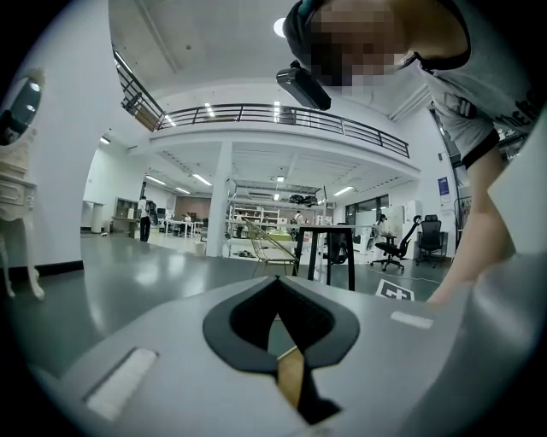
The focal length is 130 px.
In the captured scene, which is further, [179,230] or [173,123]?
[179,230]

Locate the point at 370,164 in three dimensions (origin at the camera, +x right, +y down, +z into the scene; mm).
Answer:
(2226, -1195, 2511)

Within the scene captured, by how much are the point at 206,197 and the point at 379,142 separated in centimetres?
690.9

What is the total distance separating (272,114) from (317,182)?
2790 mm

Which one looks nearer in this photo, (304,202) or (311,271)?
(311,271)

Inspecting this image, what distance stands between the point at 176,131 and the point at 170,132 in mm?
178

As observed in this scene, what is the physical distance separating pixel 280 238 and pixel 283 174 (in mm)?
2173

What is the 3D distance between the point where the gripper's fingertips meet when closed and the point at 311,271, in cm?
85.2

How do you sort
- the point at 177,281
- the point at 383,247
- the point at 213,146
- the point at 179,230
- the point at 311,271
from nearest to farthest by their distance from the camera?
1. the point at 311,271
2. the point at 177,281
3. the point at 383,247
4. the point at 213,146
5. the point at 179,230

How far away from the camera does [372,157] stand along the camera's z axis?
7.867ft

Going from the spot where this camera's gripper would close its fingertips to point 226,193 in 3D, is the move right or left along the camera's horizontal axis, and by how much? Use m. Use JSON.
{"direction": "left", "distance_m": 0.917}

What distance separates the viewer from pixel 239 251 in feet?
11.338

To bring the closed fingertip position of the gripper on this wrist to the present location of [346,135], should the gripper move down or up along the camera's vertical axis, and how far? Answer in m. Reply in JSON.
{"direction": "up", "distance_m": 2.031}

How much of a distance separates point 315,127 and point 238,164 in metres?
2.411

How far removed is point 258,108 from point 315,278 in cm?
381.0

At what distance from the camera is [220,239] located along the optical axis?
7.088 ft

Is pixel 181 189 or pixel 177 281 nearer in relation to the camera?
pixel 177 281

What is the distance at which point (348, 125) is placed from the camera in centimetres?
267.2

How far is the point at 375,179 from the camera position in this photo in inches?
147.80

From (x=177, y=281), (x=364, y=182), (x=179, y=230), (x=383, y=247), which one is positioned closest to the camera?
(x=177, y=281)

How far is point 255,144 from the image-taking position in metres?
2.367

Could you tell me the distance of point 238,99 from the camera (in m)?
4.006

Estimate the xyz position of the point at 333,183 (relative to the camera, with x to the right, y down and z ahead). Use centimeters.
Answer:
(215.0, -118.7, 445.2)

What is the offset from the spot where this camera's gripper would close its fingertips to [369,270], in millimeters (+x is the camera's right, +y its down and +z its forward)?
(1619, 914, 1730)

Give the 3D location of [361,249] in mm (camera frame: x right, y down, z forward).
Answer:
(3719, 1503, 4916)

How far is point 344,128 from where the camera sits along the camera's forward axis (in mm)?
2651

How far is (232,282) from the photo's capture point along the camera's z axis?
129.7 centimetres
